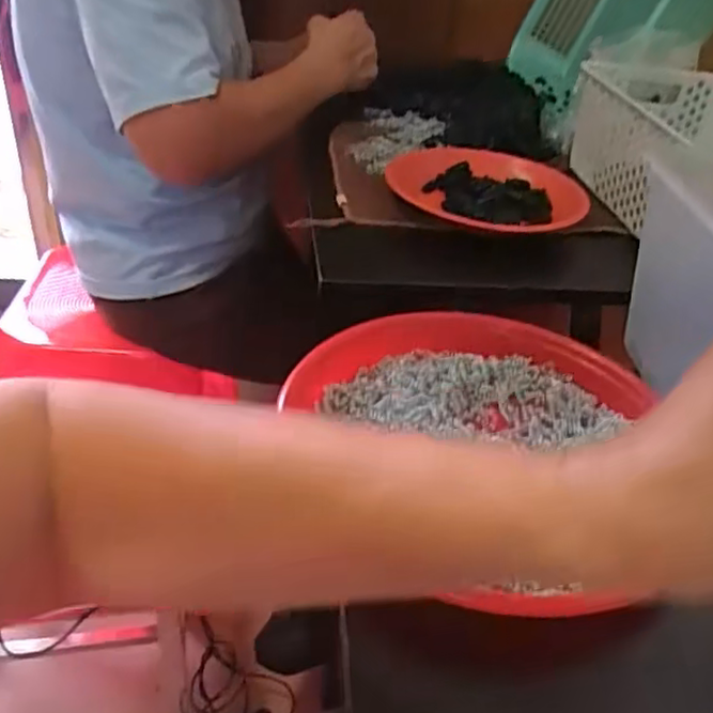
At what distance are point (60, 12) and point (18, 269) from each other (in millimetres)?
1215

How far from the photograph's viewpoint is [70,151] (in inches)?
34.96

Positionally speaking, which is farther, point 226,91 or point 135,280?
point 135,280

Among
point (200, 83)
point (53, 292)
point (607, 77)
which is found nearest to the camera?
point (200, 83)

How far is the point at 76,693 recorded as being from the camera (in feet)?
3.466

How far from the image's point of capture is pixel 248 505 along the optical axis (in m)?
0.263

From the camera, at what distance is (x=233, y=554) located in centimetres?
25.8

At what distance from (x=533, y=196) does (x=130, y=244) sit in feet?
1.573

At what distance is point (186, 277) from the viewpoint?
2.991 ft

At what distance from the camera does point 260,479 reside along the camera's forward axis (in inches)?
10.41

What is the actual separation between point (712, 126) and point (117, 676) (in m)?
1.094

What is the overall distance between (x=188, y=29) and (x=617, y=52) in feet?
1.531

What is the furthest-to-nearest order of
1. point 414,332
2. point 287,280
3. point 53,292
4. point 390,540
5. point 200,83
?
point 53,292 > point 287,280 > point 200,83 > point 414,332 > point 390,540

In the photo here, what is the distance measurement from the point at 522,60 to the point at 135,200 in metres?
0.726

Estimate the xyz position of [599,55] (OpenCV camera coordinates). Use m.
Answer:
(0.274, -0.340, 0.819)

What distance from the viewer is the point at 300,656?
958 mm

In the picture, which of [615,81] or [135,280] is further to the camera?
[135,280]

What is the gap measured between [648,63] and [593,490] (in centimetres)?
77.0

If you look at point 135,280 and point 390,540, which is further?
point 135,280

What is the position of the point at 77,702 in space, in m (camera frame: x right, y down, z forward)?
(-0.409, 0.509, 1.053)

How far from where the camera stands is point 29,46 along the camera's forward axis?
874 mm

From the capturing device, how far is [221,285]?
913 millimetres

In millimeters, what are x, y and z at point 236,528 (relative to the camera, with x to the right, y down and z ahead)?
(-43, 63, 261)
